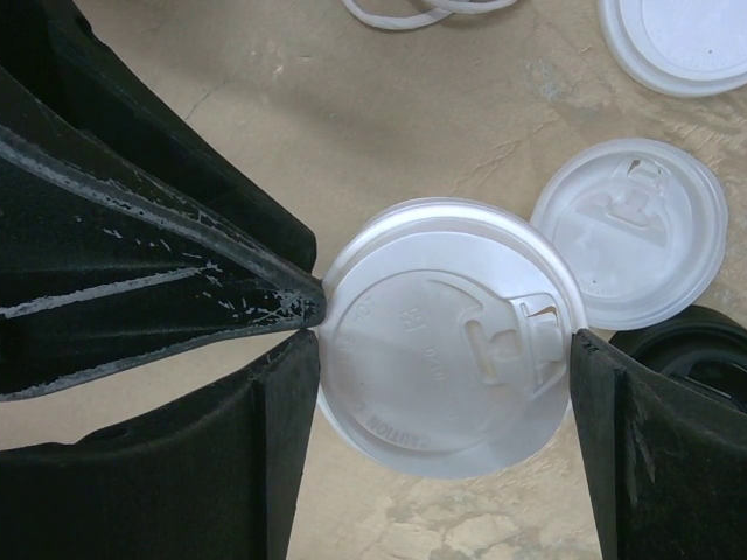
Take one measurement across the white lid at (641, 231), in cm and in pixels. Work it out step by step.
Physical size ≈ 9.0 cm
Opposite edges: (593, 147), (685, 307)
Size in the image = √((685 - 593)² + (307 - 147)²) = 185 px
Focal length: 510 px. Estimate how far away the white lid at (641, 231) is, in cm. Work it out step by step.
Distance from the camera = focal length · physical size / size in the image = 510 · 9.0 / 185 = 24.8 cm
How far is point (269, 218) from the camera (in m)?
0.15
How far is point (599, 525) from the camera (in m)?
0.12
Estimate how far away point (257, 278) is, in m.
0.13
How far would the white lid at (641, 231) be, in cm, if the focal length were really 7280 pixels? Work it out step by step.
Distance from the camera = focal length · physical size / size in the image = 7280 · 9.0 / 185 = 354.2 cm
